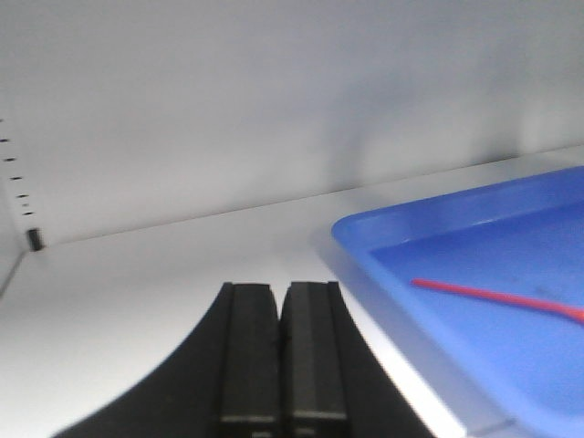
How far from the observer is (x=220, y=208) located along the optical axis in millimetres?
546

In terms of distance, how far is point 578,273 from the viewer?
0.360 metres

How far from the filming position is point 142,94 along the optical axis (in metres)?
0.476

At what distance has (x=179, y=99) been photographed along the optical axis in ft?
1.600

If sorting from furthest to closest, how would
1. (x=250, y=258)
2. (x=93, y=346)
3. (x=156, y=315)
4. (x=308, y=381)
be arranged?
1. (x=250, y=258)
2. (x=156, y=315)
3. (x=93, y=346)
4. (x=308, y=381)

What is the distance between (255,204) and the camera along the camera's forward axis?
21.90 inches

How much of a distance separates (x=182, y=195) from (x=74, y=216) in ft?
0.390

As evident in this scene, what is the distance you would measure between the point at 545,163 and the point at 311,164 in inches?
12.50

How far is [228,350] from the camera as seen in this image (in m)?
0.084

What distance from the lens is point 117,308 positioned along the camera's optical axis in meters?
0.375

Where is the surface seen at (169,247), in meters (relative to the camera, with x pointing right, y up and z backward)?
(-0.116, -0.051, -0.470)

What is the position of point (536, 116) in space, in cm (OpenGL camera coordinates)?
(35.3, 11.4, -62.7)

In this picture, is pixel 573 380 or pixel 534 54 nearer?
pixel 573 380

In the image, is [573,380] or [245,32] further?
[245,32]

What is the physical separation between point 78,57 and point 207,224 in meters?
0.215

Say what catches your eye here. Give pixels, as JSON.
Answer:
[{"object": "blue tray", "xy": [364, 239]}]

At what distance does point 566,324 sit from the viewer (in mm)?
306

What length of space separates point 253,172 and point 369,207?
0.143m
